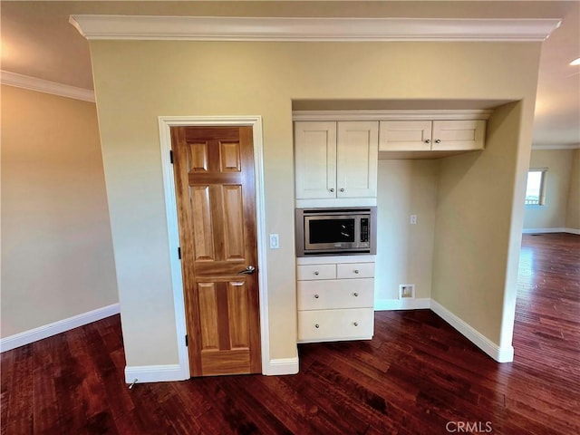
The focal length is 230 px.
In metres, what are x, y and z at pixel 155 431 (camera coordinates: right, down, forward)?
(-0.90, 1.44, 1.58)

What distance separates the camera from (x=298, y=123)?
6.92 ft

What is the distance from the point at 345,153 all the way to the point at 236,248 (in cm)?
130

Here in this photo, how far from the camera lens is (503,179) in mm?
2014

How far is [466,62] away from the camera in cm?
181

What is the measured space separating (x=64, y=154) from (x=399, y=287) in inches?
167

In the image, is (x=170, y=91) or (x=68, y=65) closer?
(x=170, y=91)

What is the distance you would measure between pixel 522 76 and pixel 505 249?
4.55 ft

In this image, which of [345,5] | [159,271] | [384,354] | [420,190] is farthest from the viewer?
[420,190]

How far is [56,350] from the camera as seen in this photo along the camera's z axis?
2.40 m

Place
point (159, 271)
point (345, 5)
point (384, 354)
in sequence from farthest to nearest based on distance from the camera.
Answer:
1. point (384, 354)
2. point (159, 271)
3. point (345, 5)

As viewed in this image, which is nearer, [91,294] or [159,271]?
[159,271]

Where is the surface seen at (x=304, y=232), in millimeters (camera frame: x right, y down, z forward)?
(141, 141, 2211)

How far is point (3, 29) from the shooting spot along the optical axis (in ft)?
5.57

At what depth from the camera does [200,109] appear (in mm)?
1762

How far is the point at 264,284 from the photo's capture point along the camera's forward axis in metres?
1.95

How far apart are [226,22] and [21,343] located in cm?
366

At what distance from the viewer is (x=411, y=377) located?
1.97m

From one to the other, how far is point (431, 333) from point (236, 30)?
3.34 m

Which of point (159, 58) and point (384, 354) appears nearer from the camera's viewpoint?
point (159, 58)

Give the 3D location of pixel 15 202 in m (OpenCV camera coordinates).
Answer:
(-2.79, -0.15, 2.38)

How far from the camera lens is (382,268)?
9.68 feet

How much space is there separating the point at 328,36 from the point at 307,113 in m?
0.56
